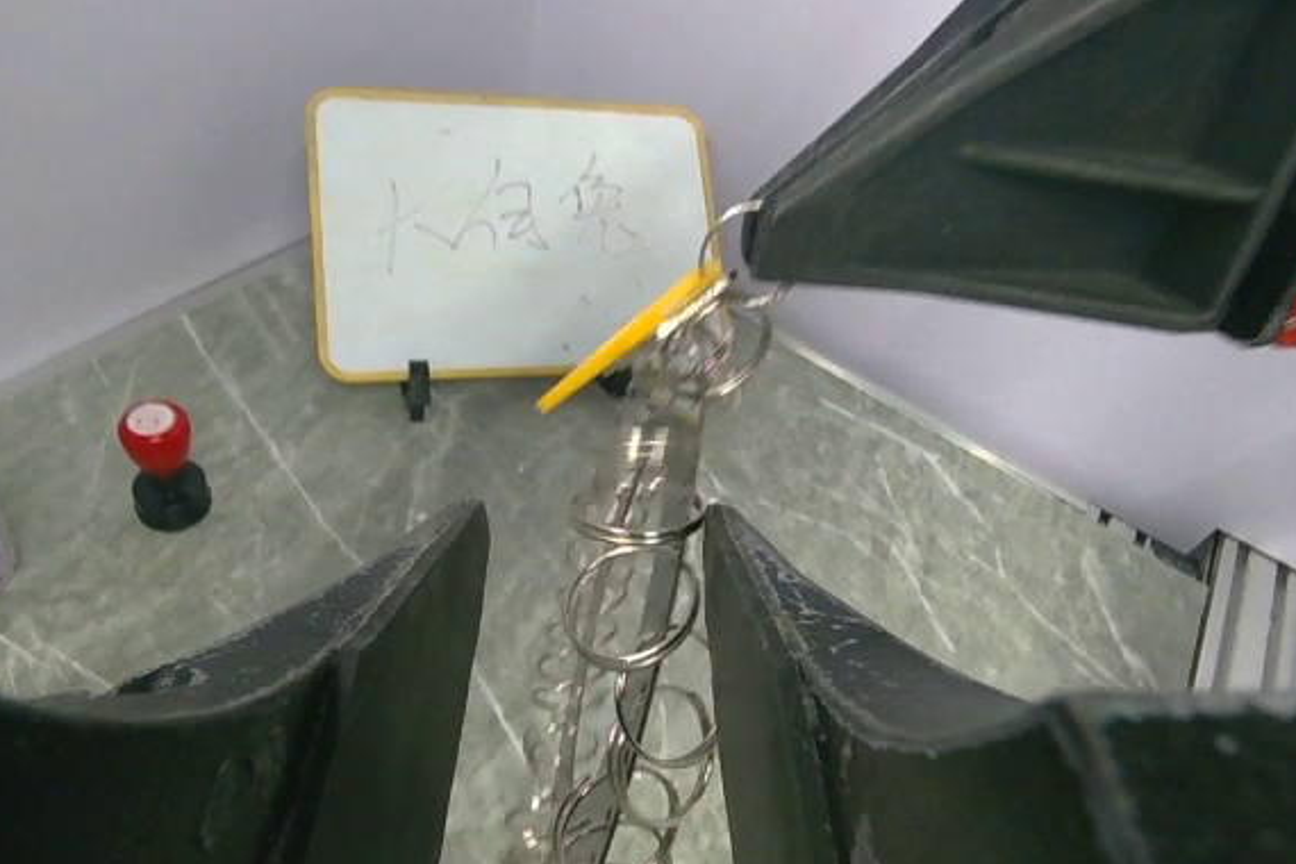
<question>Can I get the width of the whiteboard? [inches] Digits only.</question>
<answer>11.3</answer>
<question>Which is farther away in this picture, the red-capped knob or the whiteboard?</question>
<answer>whiteboard</answer>
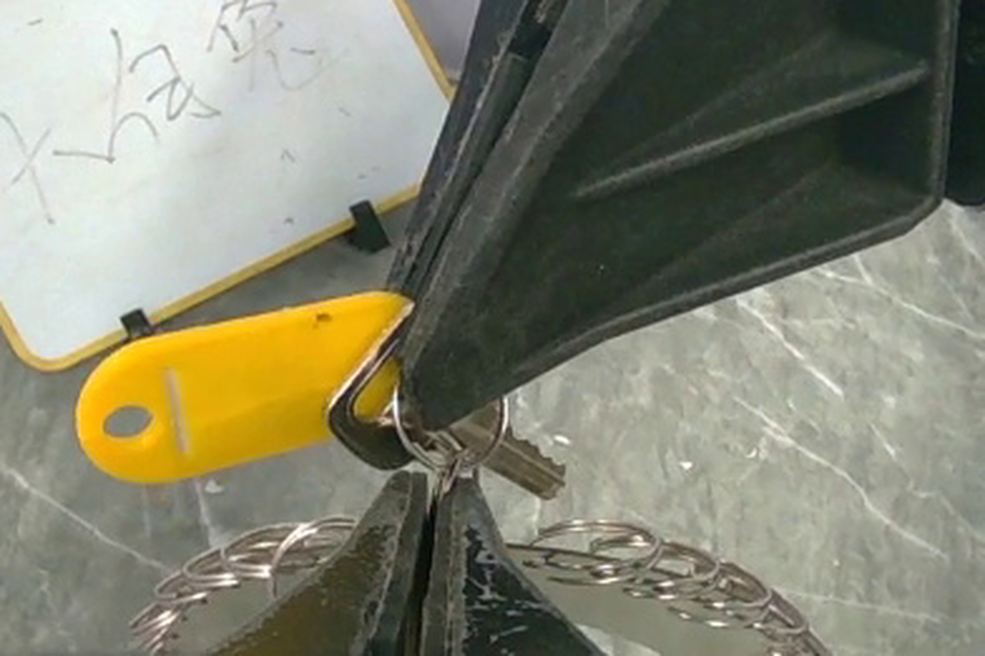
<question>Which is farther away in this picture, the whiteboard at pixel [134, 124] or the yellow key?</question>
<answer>whiteboard</answer>
